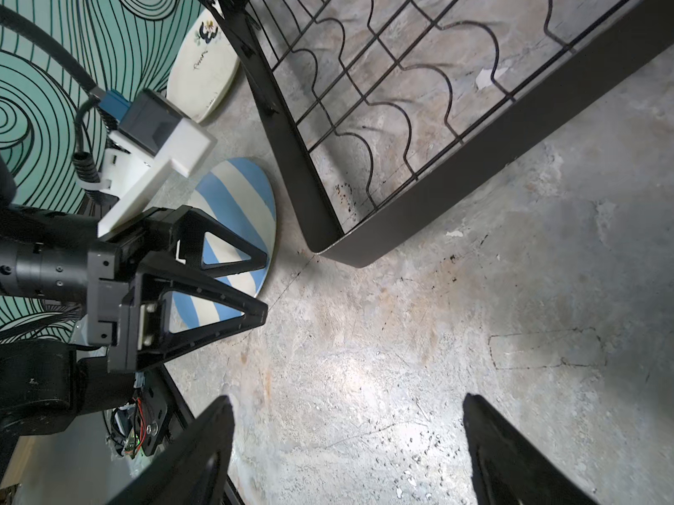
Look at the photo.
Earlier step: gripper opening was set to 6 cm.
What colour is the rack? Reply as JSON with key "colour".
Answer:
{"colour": "black"}
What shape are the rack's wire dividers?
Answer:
Wavy, curved lines
depth of the spot at (203, 27)
In centimetres, please.
Answer:
46.8 cm
Need the farther of the blue-and-cream striped plate @ (237, 197) and the spot at (559, 227) from the camera.
Answer:
The blue-and-cream striped plate @ (237, 197)
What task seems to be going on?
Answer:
A robot seems to be putting plates into a dish rack.
Does the cream floral plate @ (203, 74) appear closer to the camera than the spot at (631, 44) in this picture?
Answer:
No
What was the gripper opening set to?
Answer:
The gripper opening was set to 6 cm.
